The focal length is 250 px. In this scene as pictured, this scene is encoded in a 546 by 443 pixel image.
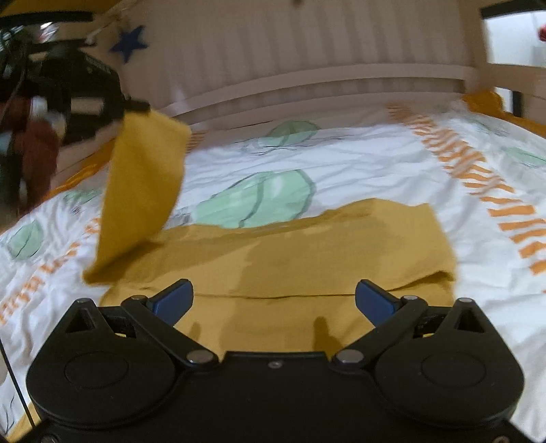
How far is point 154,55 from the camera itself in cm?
101.5

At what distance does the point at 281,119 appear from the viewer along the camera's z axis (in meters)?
0.99

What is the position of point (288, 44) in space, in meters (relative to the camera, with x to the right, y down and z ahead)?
(0.054, -0.801, 0.934)

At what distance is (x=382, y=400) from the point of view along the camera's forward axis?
4.1 cm

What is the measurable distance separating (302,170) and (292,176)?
1.35 inches

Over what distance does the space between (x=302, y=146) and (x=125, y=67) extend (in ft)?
3.98

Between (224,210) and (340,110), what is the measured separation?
2.401 feet

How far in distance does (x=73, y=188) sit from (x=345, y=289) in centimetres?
93.3

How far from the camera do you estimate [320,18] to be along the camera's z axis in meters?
0.84

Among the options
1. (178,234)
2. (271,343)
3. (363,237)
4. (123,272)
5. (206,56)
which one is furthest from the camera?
(206,56)

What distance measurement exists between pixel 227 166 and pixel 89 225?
0.42 meters

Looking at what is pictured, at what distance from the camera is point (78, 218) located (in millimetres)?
570

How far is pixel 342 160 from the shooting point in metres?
0.51

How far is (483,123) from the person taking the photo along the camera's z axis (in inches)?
21.57

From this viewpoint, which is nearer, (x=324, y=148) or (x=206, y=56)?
(x=324, y=148)

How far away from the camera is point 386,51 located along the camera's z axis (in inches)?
33.87

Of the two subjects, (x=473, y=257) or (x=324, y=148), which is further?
(x=324, y=148)

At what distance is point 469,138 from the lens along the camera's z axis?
0.43m

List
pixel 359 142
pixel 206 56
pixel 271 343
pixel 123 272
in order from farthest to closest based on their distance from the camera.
pixel 206 56
pixel 359 142
pixel 123 272
pixel 271 343

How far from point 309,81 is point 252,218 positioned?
2.824ft

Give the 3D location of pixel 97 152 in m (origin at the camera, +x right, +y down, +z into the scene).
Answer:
(-0.850, -0.337, 0.952)

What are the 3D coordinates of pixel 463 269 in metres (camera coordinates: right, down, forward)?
(0.183, 0.045, 0.197)

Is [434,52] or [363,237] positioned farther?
[434,52]
